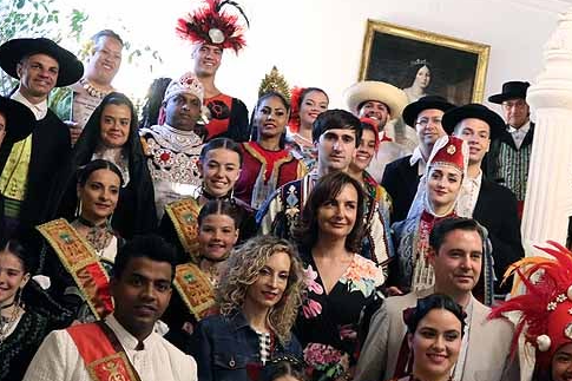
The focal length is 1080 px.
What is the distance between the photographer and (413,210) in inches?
172

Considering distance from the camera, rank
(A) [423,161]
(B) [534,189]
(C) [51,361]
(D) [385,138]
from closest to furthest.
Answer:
(C) [51,361] < (B) [534,189] < (A) [423,161] < (D) [385,138]

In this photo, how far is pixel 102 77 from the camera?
18.9ft

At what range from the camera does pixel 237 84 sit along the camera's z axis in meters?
9.42

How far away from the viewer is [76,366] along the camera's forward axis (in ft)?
9.91

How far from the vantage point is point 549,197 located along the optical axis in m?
4.31

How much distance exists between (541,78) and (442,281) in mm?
1348

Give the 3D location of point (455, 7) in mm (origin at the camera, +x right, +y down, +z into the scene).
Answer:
(1573, -1694, 9983)

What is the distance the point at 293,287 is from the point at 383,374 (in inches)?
15.9

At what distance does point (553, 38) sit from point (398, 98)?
1.78 meters

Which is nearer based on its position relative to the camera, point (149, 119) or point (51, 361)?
point (51, 361)

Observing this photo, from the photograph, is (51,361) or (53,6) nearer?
(51,361)

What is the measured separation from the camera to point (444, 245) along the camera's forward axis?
3459mm

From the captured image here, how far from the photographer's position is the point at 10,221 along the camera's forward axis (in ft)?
15.5

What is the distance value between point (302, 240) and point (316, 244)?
0.21 ft

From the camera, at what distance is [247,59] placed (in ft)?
31.1

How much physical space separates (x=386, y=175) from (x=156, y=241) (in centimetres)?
236

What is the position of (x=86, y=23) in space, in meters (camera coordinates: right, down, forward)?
(-1.56, -1.31, 8.82)

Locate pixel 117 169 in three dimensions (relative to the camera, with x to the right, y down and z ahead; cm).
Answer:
(-65, -8, 428)

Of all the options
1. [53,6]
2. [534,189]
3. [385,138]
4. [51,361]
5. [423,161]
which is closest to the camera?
[51,361]

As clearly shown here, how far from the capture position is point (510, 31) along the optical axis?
10001 mm

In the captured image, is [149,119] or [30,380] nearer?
[30,380]

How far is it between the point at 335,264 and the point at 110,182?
95cm
